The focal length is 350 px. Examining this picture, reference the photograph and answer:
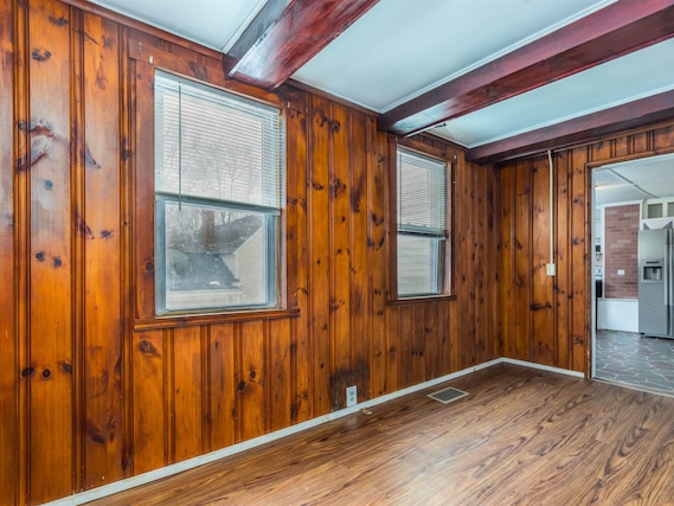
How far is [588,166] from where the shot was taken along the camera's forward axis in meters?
3.69

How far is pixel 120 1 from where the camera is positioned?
1.86 meters

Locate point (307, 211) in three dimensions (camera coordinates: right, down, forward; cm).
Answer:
(-22, -31, 267)

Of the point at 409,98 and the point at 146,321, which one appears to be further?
the point at 409,98

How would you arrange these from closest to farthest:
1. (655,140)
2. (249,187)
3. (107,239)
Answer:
(107,239)
(249,187)
(655,140)

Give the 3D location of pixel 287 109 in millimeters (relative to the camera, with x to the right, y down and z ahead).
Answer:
(-357, -1036, 2563)

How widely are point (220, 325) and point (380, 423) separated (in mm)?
1453

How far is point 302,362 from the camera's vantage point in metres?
2.63

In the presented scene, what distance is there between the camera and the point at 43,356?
1.77 meters

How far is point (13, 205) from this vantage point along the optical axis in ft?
5.62

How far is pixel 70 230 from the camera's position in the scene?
184 centimetres

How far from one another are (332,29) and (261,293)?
168 cm

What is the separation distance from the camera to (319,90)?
8.88 feet

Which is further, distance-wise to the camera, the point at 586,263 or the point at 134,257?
the point at 586,263

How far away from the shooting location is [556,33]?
1.96 m

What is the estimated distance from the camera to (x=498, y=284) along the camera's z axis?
441cm

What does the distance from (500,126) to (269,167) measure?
2.36 metres

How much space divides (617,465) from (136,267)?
3.08 meters

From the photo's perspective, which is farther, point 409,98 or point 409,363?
point 409,363

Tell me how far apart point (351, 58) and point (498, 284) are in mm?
3314

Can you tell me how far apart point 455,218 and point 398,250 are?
943 mm

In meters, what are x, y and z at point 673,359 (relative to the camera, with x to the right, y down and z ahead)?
(4.35, 1.38, 4.45)

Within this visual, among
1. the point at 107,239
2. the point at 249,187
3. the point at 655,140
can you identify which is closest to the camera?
the point at 107,239
